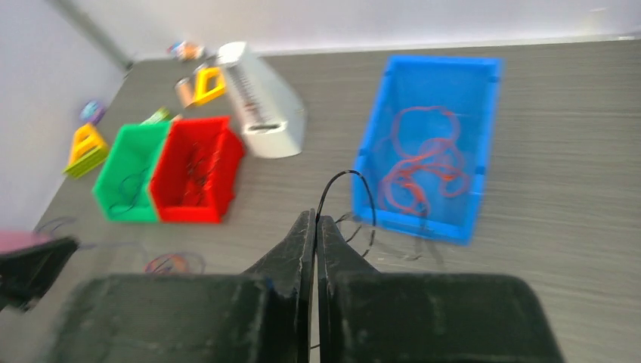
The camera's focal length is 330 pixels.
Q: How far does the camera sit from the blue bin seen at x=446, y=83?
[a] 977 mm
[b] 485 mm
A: [b]
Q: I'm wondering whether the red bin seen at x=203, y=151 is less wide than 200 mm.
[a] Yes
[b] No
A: [a]
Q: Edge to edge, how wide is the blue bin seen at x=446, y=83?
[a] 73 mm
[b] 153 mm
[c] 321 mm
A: [b]
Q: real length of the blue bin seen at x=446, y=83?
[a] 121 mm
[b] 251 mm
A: [b]
